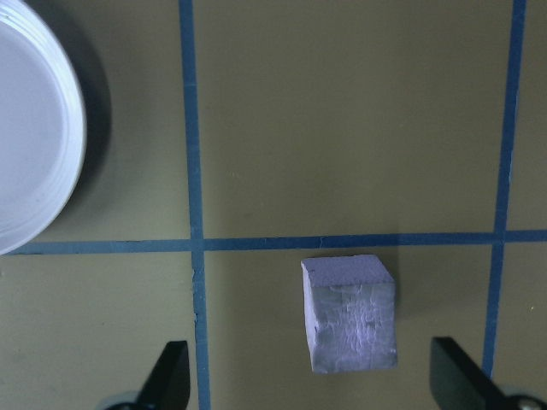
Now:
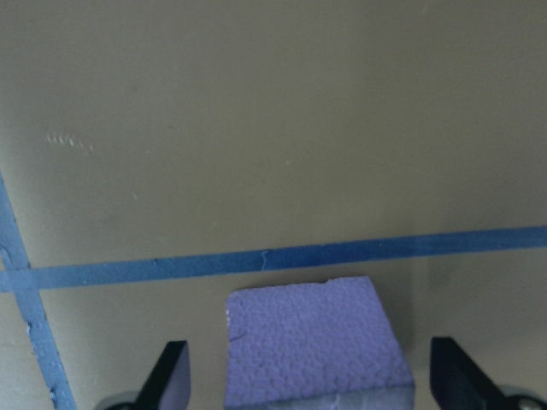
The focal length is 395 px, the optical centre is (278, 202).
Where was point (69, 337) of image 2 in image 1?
[213, 280]
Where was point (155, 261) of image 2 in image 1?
[266, 239]
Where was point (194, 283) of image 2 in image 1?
[284, 252]
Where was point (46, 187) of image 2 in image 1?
[220, 197]
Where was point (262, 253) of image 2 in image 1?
[321, 238]
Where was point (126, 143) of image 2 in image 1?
[262, 178]
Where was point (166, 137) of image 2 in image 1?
[281, 176]
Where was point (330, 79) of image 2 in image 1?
[358, 153]
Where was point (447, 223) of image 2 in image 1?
[416, 228]
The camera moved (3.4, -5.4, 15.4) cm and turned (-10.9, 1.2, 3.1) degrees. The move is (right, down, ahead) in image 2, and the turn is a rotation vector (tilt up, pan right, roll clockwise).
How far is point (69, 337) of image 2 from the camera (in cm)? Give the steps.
Match in image 1: (213, 280)
Lens distortion: small
Corrected for the turn = (213, 280) rotated by (10.9, -1.2, -3.1) degrees = (208, 208)
Disparity in x = 208 - 69 = 139 px
Pixels from centre = 208 - 278 = -70 px
Depth = (focal length × move right - pixels from centre × move ahead) / disparity = (395 × 3.4 - (-70) × 15.4) / 139 = (1343 - (-1078)) / 139 = 2421 / 139 = 17.4 cm
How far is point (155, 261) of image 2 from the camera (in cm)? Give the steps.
Match in image 1: (266, 239)
Lens distortion: small
Corrected for the turn = (266, 239) rotated by (10.9, -1.2, -3.1) degrees = (258, 164)
Disparity in x = 258 - 155 = 103 px
Pixels from centre = 258 - 278 = -20 px
Depth = (focal length × move right - pixels from centre × move ahead) / disparity = (395 × 3.4 - (-20) × 15.4) / 103 = (1343 - (-308)) / 103 = 1651 / 103 = 16.0 cm
